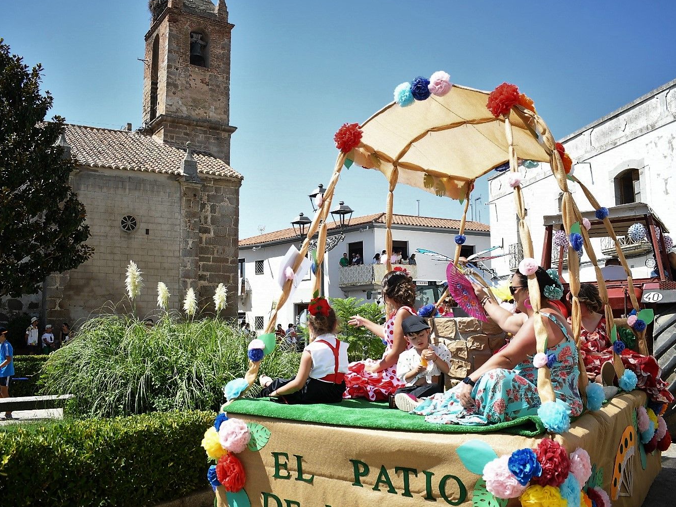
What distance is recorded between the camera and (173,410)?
5382 mm

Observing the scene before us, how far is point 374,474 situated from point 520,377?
100 cm

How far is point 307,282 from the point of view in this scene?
113 feet

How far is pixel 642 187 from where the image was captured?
15.8 meters

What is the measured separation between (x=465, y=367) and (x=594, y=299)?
4.27 feet

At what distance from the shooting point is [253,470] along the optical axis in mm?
3824

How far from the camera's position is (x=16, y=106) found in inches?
570

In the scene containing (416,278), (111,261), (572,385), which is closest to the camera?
(572,385)

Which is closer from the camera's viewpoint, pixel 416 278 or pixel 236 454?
pixel 236 454

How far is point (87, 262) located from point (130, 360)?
14243 millimetres

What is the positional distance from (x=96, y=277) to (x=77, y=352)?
13.4 metres

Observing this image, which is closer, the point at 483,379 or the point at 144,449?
the point at 483,379

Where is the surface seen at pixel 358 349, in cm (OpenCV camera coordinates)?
(30, 141, 849)

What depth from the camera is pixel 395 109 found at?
5.17m

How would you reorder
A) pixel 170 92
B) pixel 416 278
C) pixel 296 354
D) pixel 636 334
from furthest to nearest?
pixel 416 278 → pixel 170 92 → pixel 296 354 → pixel 636 334

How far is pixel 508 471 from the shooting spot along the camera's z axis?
2.72m

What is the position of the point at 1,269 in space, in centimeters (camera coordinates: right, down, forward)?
(-810, 38, 1378)

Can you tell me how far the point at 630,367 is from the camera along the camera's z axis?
4.93 metres

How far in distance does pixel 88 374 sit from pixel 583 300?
497 cm

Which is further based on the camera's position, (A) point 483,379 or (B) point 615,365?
(B) point 615,365

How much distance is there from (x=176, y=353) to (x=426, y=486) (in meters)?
3.85

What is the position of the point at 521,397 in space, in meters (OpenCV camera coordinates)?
(1.04, 0.82, 3.30)

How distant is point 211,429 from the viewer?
4099 mm
